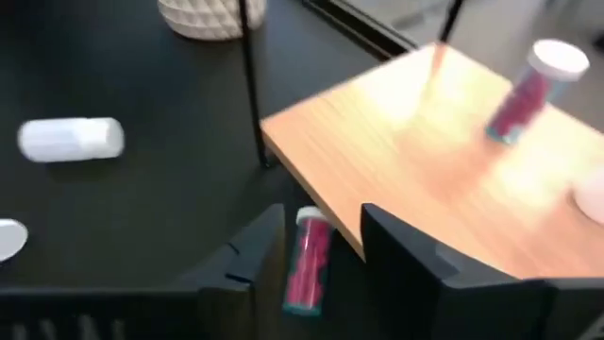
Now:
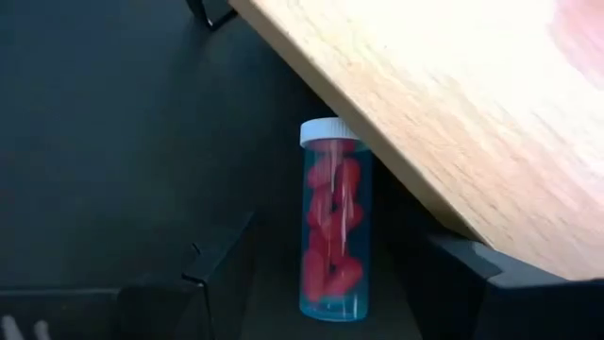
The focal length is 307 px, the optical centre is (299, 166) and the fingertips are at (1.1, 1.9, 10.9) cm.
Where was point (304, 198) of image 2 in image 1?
[294, 251]
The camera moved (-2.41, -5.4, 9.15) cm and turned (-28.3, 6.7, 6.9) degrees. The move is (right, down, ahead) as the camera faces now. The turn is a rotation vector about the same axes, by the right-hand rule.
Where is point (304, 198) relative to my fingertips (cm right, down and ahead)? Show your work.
Same point in image 1: (294, 251)
Lens distortion: small
With the camera's turn undone = (294, 251) rotated by (28.3, -6.7, -6.9) degrees = (258, 99)
Disparity in y = 99 - 198 = -99 px
Pixels from centre = 99 - 166 = -67 px
Depth = (focal length * move down - pixels from centre * move ahead) / disparity = (307 * (-5.4) - (-67) * 9.15) / (-99) = (-1657.8 - (-613.05)) / (-99) = -1044.75 / (-99) = 10.6 cm
Right of the camera = (x - centre x) * depth / focal length = (304 - 299) * 10.6 / 307 = 0.2 cm
Down from the camera = (y - centre y) * depth / focal length = (198 - 166) * 10.6 / 307 = 1.1 cm
From the fingertips = (right, down, depth) - fingertips = (0.2, 1.1, 10.6) - (1.1, 1.9, 10.9) = (-0.9, -0.8, -0.3) cm
Between the fingers? yes
